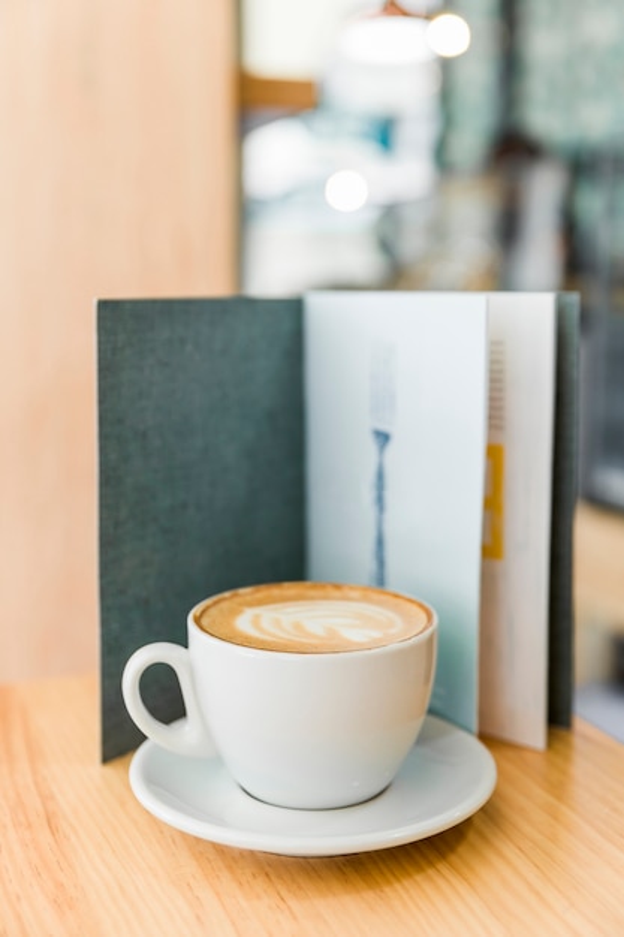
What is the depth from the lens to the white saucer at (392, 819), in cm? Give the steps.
Opposite edges: (134, 796), (496, 766)
Real span parallel to the image plane ≈ 17.5 cm
Span in pixels = √((496 − 134)² + (796 − 766)²) = 363 px
Focal length ≈ 1020 px
Depth = focal length × real span / span in pixels = 1020 × 17.5 / 363 = 49.2 cm
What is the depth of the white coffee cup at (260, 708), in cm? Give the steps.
Opposite edges: (122, 690), (432, 690)
Real span parallel to the image plane ≈ 14.5 cm
Span in pixels = 432 − 122 = 310 px
Depth = focal length × real span / span in pixels = 1020 × 14.5 / 310 = 47.7 cm
